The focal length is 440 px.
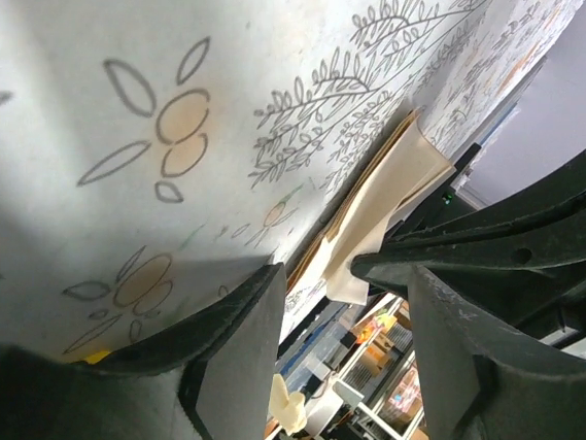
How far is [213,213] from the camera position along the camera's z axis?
3.66 inches

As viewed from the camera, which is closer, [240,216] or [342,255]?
[240,216]

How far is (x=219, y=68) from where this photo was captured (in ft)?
0.212

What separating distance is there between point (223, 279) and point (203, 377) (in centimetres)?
5.4

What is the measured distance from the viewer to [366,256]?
210mm

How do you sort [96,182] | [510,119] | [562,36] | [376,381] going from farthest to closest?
1. [376,381]
2. [510,119]
3. [562,36]
4. [96,182]

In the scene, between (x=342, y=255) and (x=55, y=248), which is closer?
(x=55, y=248)

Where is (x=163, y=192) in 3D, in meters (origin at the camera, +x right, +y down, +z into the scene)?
(-0.021, -0.005, 0.074)

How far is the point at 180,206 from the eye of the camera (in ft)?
0.267

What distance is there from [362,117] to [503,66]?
0.217m

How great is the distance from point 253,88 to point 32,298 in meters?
0.045

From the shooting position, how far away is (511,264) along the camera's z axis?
0.567 feet

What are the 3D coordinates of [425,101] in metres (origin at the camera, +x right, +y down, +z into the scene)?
(0.055, -0.049, 0.177)

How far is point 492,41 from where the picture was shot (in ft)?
0.679

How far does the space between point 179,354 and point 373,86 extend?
83mm

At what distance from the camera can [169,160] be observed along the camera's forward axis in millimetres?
70

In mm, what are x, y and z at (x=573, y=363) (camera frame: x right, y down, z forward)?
(43, 22, 62)

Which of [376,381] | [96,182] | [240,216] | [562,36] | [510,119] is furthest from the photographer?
[376,381]

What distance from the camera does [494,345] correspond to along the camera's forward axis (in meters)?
0.075

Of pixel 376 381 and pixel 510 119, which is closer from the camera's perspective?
pixel 510 119

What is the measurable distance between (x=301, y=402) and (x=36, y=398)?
0.201m

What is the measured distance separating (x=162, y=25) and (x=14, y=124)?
0.018 metres

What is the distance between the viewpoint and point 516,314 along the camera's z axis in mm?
191
